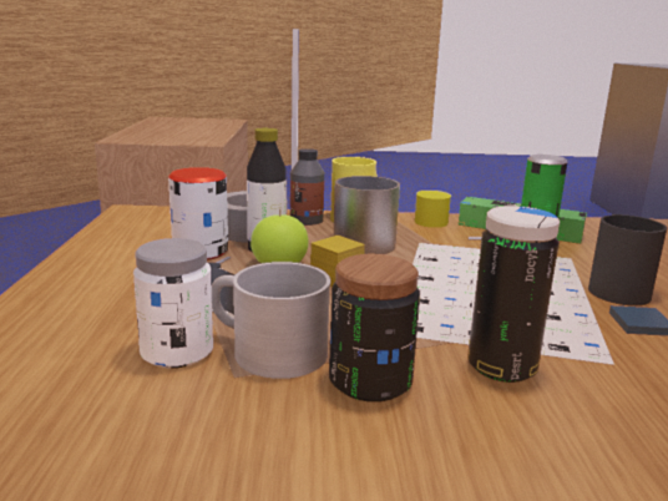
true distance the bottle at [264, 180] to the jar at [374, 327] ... 371 mm.
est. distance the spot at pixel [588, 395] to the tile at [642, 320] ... 170 mm.
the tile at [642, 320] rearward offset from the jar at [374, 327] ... 172 mm.
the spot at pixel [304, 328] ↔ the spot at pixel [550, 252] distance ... 213 mm.
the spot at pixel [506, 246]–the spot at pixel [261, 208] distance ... 391 mm.
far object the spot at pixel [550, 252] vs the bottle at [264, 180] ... The bottle at [264, 180].
